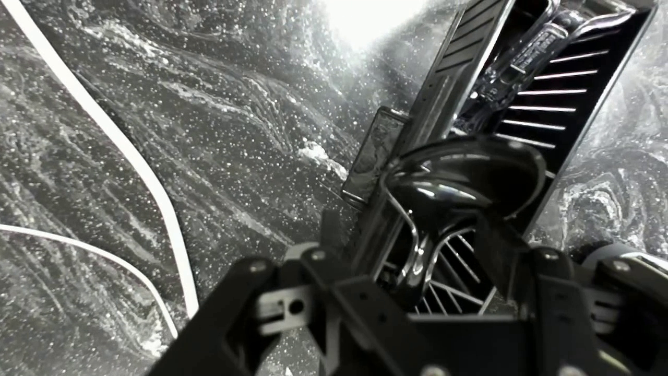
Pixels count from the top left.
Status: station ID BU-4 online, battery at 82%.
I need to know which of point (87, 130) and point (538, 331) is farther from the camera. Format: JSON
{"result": "point (87, 130)"}
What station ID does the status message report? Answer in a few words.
Station BU-4
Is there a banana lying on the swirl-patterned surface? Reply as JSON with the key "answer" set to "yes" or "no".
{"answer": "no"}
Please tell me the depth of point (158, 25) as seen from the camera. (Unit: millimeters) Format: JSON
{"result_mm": 274}
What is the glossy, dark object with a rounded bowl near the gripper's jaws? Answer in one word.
Spoon
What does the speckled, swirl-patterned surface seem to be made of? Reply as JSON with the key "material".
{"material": "stone"}
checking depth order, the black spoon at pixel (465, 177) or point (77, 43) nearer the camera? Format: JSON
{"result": "black spoon at pixel (465, 177)"}
